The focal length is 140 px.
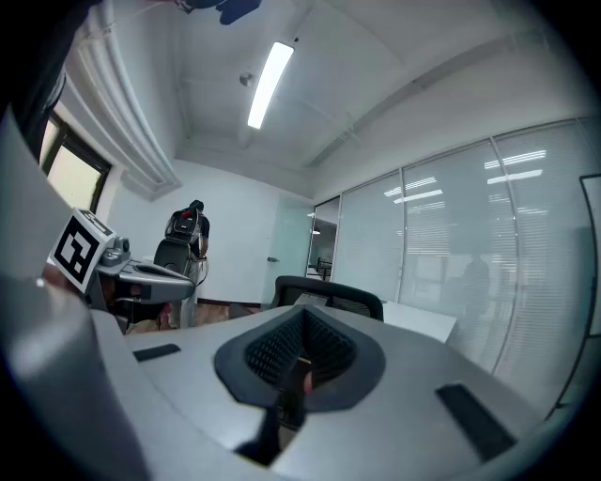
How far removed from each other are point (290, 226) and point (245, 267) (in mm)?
1169

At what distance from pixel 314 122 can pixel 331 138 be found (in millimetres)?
400

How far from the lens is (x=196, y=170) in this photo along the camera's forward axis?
6.931 feet

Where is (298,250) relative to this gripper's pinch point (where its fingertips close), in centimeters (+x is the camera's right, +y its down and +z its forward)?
(-7.6, 17.9, 278.1)

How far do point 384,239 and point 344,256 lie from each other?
0.675 metres

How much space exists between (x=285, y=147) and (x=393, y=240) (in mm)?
2632

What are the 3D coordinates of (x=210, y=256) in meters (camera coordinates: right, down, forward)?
(-1.580, 0.310, 2.196)

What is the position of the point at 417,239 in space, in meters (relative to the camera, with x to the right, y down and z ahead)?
(1.131, 0.000, 1.169)

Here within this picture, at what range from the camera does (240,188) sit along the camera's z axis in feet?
8.069

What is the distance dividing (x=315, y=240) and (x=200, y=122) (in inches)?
133.17

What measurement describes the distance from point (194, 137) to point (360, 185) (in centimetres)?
326.4

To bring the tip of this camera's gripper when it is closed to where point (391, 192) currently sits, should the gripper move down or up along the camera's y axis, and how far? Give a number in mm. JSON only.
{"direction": "up", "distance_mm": 628}

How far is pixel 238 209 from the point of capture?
242.8cm

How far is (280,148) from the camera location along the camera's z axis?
8.759 feet

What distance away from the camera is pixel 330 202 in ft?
9.061

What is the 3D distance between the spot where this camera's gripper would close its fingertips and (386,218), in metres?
1.774

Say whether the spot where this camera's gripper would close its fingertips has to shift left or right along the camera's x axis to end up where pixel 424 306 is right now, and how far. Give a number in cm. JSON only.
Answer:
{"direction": "right", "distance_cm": 110.0}

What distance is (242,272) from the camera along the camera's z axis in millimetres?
2420

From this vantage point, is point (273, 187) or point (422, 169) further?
point (273, 187)

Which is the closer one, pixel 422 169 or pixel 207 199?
pixel 422 169

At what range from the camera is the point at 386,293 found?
1.338m

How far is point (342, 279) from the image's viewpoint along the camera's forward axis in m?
1.958

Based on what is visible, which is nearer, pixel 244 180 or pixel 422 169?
pixel 422 169

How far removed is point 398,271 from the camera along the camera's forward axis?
128.1 cm

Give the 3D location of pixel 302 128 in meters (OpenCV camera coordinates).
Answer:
(0.011, -1.967, 2.141)
